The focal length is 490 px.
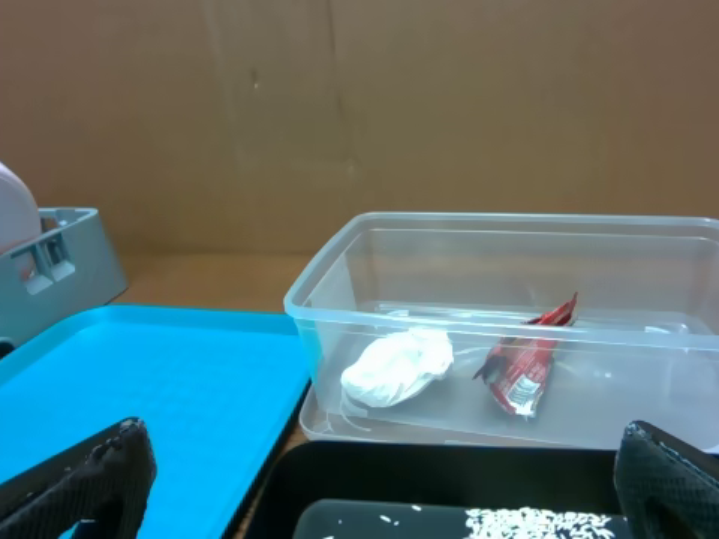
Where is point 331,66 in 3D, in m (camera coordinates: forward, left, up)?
(0.556, 0.031, 0.232)

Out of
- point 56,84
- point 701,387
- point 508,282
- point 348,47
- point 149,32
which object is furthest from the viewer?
point 56,84

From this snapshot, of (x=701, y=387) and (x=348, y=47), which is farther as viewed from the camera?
(x=348, y=47)

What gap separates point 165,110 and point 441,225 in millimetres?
402

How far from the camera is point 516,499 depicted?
280 millimetres

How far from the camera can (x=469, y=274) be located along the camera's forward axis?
460 mm

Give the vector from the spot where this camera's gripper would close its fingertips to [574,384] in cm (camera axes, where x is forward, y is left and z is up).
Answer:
(19.5, -12.7, -3.5)

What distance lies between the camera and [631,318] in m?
0.430

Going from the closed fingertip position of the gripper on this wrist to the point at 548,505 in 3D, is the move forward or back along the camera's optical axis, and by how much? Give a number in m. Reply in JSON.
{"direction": "forward", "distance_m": 0.183}

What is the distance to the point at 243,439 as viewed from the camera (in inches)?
14.17

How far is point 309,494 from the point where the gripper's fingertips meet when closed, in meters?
0.232

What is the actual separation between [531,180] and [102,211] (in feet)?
1.962

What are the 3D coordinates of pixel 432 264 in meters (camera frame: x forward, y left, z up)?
(0.466, -0.070, 0.005)

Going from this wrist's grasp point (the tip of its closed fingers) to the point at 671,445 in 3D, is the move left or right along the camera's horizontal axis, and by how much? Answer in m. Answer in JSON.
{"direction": "right", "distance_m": 0.047}

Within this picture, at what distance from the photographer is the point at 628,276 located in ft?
1.367

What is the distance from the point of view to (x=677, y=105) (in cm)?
49.5

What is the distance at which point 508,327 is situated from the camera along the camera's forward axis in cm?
27.4

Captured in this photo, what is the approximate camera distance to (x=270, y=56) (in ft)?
1.855

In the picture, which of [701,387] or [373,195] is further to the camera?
[373,195]

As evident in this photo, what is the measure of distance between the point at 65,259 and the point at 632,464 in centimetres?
59.1

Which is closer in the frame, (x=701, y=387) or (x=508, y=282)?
(x=701, y=387)

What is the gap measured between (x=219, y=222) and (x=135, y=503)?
2.040 ft

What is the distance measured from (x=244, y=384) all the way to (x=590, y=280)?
12.54 inches

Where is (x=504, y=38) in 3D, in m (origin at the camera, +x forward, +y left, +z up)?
(0.503, -0.153, 0.245)

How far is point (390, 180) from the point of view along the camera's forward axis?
0.601 metres

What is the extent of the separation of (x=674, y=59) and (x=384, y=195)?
343 mm

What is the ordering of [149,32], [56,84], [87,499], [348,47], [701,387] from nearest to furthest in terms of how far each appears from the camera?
1. [87,499]
2. [701,387]
3. [348,47]
4. [149,32]
5. [56,84]
